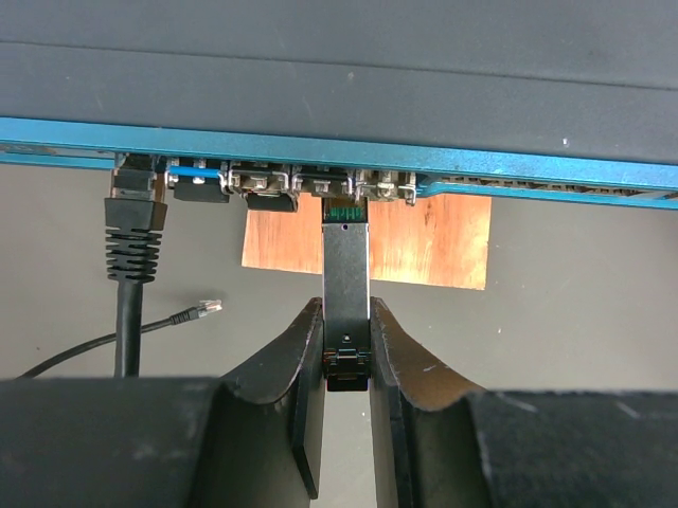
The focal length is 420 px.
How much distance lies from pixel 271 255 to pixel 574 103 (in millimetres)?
309

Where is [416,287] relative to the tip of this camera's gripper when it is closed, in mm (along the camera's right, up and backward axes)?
(66, -11, -236)

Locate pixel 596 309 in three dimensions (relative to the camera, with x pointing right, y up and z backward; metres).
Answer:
(0.243, -0.053, -0.395)

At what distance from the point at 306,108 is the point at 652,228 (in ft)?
1.46

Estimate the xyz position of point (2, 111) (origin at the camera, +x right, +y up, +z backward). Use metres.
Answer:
(-0.071, 0.030, -0.085)

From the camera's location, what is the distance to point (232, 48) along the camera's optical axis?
85 millimetres

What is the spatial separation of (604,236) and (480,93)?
38.6 cm

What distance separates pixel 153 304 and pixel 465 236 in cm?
29.2

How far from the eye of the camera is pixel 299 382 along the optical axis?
7.6 cm

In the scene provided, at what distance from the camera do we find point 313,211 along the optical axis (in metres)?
0.38

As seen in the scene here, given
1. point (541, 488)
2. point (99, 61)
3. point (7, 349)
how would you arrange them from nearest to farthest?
1. point (541, 488)
2. point (99, 61)
3. point (7, 349)

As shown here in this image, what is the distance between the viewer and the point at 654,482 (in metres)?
0.03

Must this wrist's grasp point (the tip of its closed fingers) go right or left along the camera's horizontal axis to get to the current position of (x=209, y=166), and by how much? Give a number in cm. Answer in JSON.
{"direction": "left", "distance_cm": 3.2}

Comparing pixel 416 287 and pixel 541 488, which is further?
pixel 416 287

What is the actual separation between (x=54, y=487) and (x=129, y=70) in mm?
82

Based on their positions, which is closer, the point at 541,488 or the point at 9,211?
the point at 541,488

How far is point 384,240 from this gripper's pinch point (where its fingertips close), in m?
0.23

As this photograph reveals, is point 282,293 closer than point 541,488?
No

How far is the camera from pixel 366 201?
0.12m

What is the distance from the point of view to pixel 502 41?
86 mm

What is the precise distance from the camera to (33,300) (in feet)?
1.21

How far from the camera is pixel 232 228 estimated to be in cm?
37.9

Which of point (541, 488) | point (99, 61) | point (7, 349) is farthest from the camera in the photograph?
point (7, 349)

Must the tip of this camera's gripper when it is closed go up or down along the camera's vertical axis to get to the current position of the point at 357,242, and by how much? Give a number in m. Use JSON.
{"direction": "up", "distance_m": 0.023}

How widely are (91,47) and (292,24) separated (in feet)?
0.14

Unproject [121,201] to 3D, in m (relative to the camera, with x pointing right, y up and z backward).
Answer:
(-0.058, 0.014, -0.107)

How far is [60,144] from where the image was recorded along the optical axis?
3.40 inches
